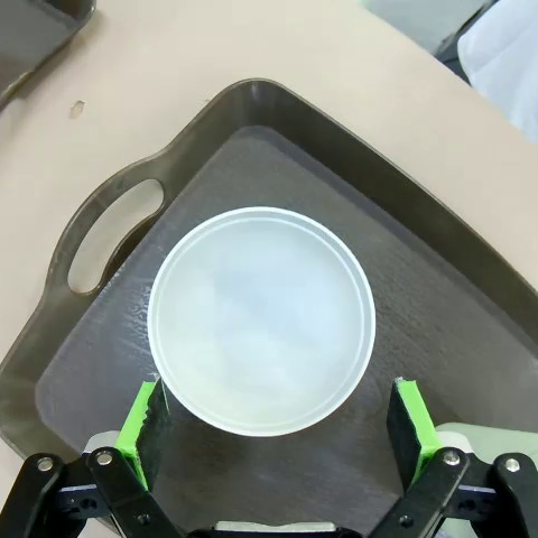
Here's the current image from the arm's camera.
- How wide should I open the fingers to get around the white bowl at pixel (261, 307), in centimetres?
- 11.3 cm.
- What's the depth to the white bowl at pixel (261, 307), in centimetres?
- 24.1 cm.
